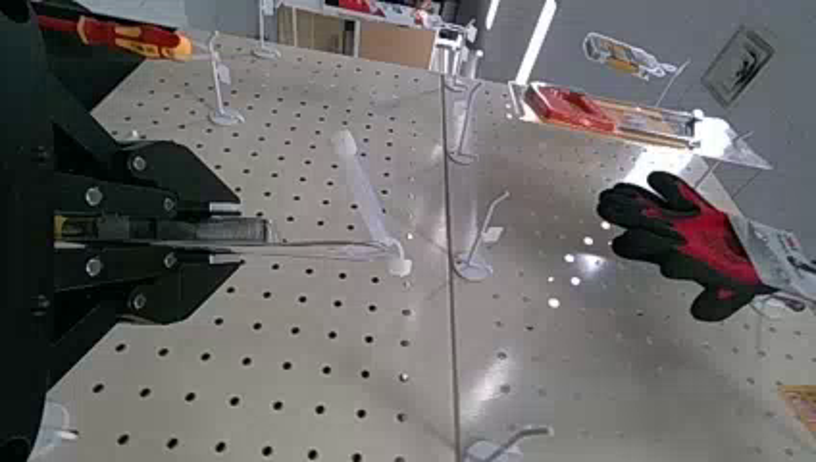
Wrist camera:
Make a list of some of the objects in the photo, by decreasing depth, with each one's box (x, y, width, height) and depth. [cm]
- yellow packaged tool: [583, 33, 94, 48]; 57.6 cm
- red black work glove: [597, 171, 179, 150]; 36.1 cm

